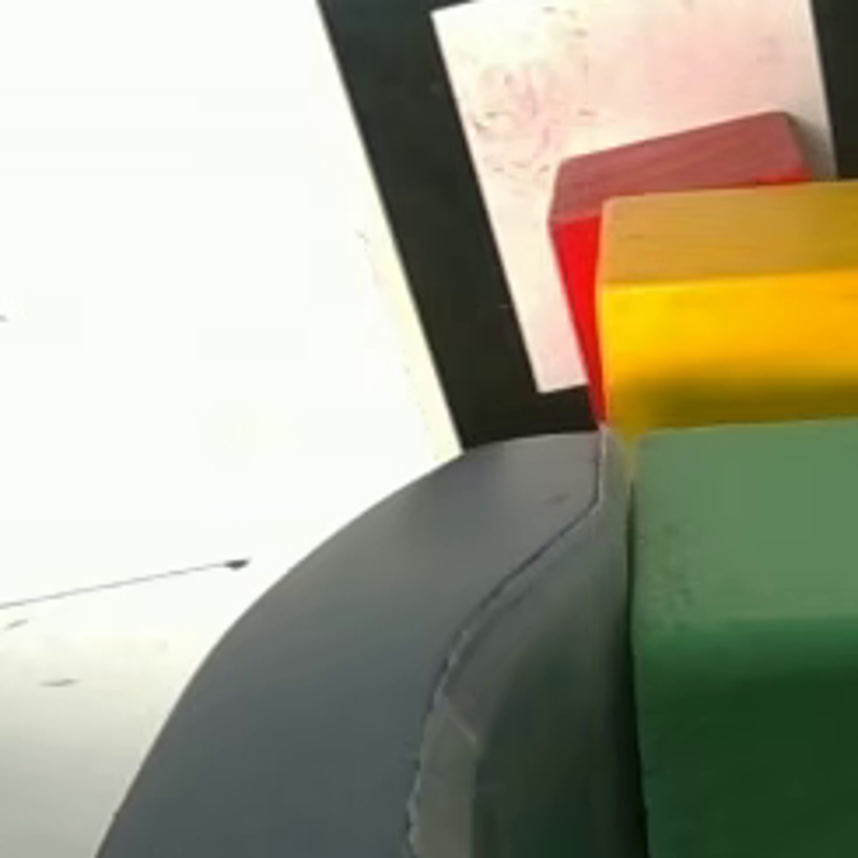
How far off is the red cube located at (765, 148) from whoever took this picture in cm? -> 21.6
